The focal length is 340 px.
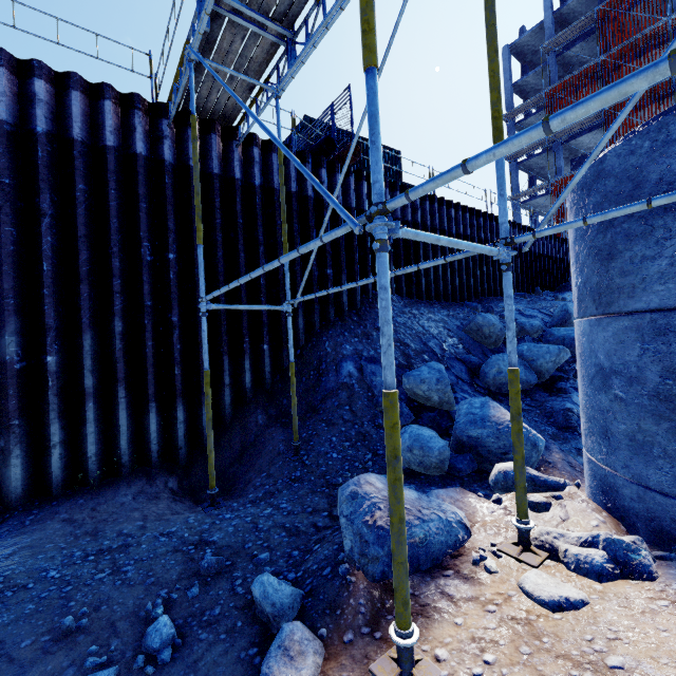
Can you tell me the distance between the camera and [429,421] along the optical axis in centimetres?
677

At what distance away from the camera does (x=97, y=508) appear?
545 cm

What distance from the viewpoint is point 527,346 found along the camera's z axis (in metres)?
8.83

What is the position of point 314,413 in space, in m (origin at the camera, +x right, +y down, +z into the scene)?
(-0.52, 1.66, 7.44)

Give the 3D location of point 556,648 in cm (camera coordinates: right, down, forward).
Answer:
(126, 180, 196)

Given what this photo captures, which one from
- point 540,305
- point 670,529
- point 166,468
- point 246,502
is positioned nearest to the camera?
point 670,529

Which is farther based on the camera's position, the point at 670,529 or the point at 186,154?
the point at 186,154

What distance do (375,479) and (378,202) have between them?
275 centimetres

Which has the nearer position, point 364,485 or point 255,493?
point 364,485

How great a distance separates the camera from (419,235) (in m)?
2.24

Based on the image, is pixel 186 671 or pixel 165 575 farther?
pixel 165 575

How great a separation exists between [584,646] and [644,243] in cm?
292

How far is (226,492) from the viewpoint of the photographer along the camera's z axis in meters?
6.35

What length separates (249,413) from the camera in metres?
7.66

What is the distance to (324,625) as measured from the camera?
8.31 ft

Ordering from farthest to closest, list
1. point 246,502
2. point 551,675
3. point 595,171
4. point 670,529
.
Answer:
point 246,502 > point 595,171 > point 670,529 > point 551,675

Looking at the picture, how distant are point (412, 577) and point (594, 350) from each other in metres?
2.80

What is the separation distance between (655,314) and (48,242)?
8399 mm

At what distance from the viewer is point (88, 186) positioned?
6.34 m

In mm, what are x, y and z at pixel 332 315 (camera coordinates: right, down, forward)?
(-162, -633, 9422)

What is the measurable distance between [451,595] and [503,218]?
122 inches

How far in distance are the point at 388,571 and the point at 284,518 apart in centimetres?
207

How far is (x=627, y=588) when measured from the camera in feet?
7.58
